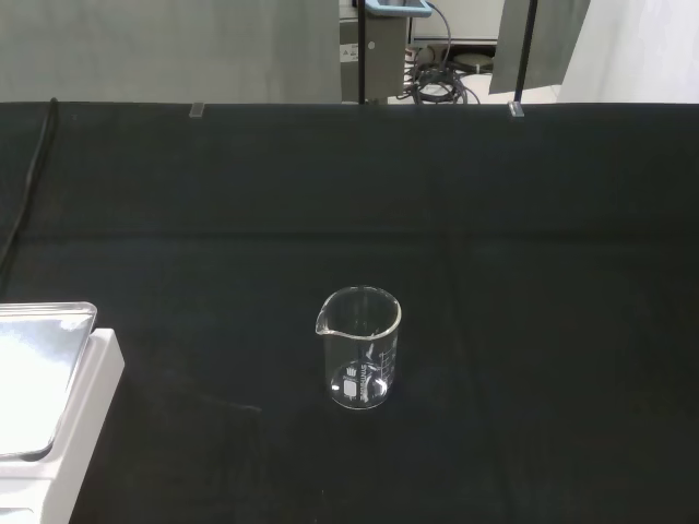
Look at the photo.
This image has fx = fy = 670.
Input: how much behind point (521, 250) is point (500, 122)
I need it in inches. Number only.
Output: 9.1
Input: how much behind point (609, 471) is point (593, 248)
I need it in inches. Number only.
Output: 8.9
Input: how much behind point (157, 19) is point (470, 34)
I need it in inches. Number only.
Output: 37.2
Input: How far is point (664, 224) from me, looking through this camera (inches)? Number only.
Output: 33.1
Input: I'm wondering how far point (664, 224) is from point (500, 122). I need it in inches. Number only.
Output: 11.8
Input: Tell me how far it is between point (593, 248) and point (157, 19). I need it in inches. Number only.
Output: 51.6
Input: How far is point (609, 471) to point (521, 250) (inches)? Number only.
Output: 11.6
